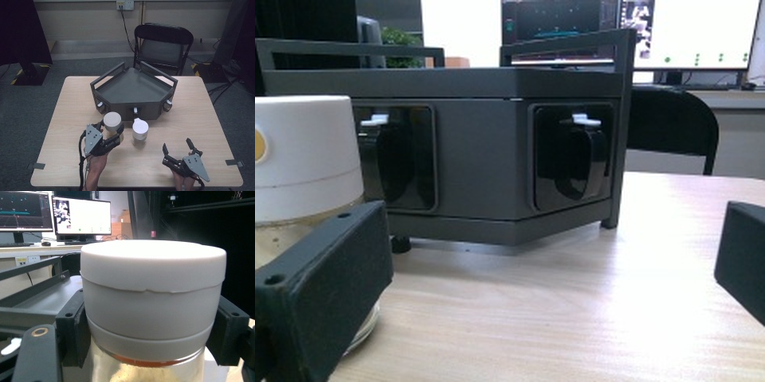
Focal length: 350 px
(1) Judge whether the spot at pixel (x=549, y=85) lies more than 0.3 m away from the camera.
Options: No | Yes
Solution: No
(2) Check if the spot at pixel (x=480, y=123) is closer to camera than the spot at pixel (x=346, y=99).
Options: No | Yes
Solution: No
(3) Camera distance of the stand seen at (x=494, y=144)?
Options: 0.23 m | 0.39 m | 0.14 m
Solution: 0.23 m
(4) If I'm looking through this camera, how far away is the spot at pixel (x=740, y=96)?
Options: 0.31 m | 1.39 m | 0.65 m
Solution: 1.39 m
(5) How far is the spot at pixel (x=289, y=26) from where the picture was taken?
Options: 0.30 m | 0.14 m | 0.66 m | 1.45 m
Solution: 1.45 m
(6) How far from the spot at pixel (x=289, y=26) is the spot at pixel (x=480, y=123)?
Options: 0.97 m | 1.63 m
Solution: 1.63 m
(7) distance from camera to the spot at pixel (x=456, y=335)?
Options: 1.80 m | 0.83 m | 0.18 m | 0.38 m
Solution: 0.18 m
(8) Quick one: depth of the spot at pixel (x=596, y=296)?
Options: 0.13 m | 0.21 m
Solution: 0.21 m
